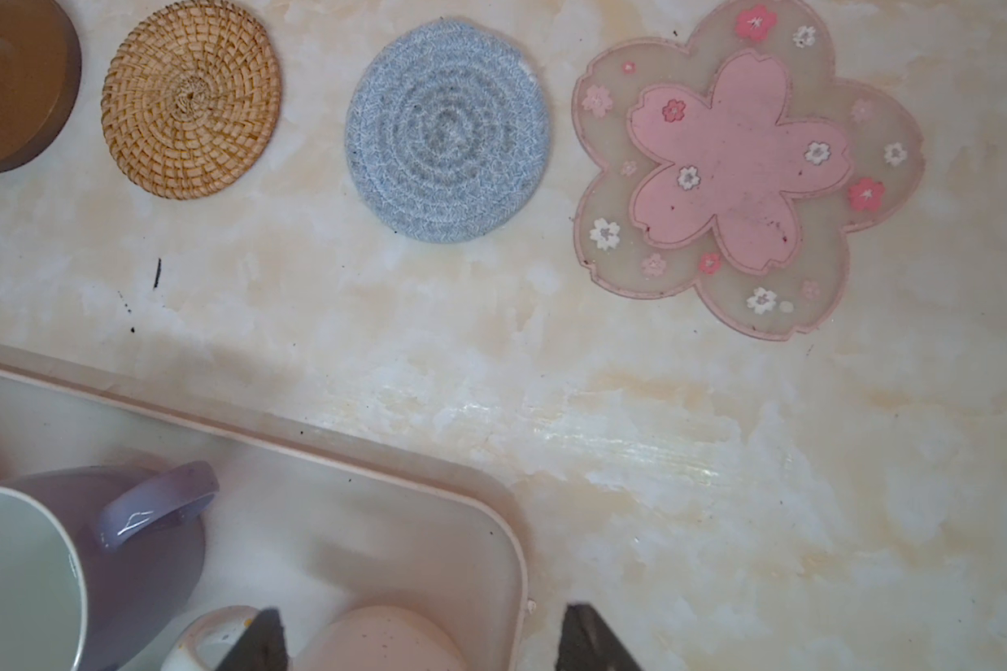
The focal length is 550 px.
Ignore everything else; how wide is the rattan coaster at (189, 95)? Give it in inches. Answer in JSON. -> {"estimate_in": 4.2}
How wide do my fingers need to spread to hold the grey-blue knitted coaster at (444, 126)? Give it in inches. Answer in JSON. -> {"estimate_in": 4.1}
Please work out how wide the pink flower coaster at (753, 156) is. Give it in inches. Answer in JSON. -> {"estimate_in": 5.5}
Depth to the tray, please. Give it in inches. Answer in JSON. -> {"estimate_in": 10.6}
